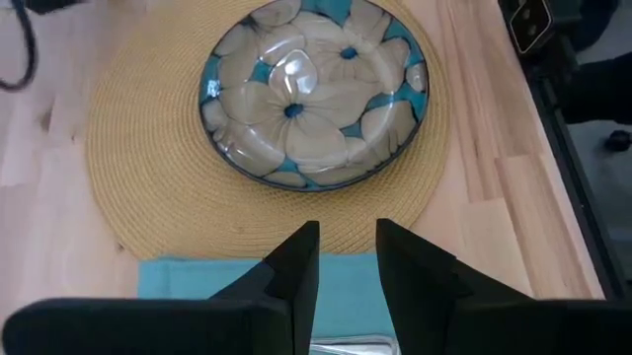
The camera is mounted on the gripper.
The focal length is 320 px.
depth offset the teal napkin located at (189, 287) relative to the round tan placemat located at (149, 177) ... -5 cm
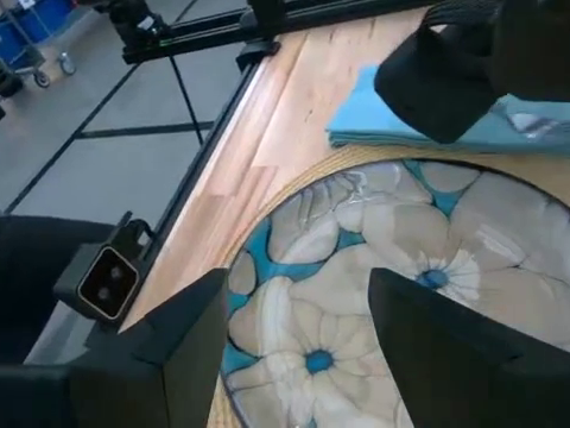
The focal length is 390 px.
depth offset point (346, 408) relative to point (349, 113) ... -15 cm
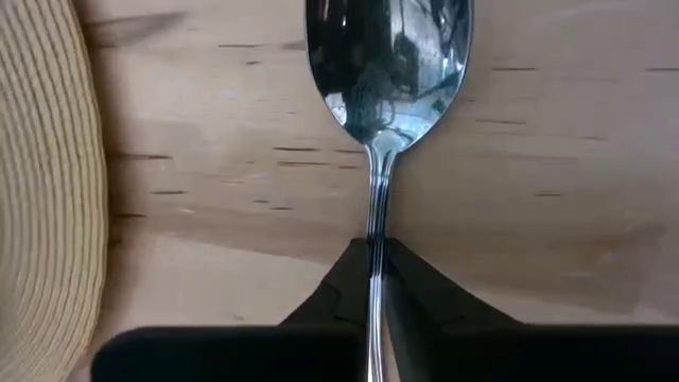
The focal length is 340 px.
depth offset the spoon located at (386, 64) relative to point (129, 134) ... -4 cm
